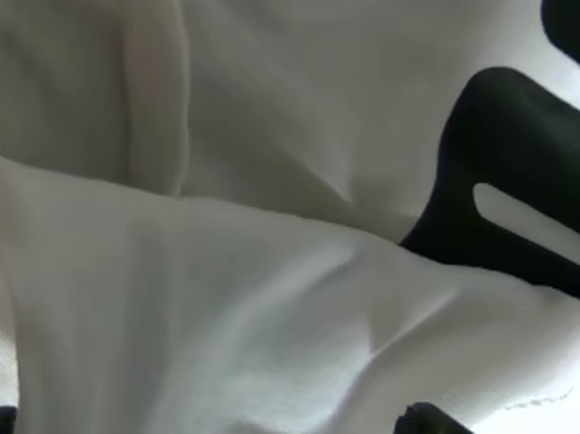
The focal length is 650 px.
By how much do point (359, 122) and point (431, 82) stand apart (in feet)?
0.05

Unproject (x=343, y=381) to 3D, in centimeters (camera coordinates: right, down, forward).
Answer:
(0.9, 2.8, 11.4)

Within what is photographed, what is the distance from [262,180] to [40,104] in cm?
3.9

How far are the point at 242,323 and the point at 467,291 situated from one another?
4.3cm

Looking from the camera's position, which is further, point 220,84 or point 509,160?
point 509,160

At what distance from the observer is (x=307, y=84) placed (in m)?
0.11

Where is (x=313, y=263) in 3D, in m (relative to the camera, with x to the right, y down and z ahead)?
(0.004, 0.008, 0.112)

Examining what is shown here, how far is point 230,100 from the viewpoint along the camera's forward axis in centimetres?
10.7

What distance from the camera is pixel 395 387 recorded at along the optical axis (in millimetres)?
116

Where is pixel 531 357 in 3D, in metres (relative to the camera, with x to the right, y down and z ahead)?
(0.042, 0.025, 0.121)

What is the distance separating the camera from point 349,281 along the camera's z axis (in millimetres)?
115

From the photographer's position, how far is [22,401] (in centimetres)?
8.9

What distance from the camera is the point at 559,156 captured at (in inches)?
5.13

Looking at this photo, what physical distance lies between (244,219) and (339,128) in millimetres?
25

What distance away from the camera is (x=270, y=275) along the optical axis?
0.11 meters

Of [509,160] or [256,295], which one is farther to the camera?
[509,160]

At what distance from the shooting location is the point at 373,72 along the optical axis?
11.5cm

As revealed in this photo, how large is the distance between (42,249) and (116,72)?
0.03 metres

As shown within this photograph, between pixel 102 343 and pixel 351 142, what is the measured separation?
5.5 centimetres

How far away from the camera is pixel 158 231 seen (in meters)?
0.10
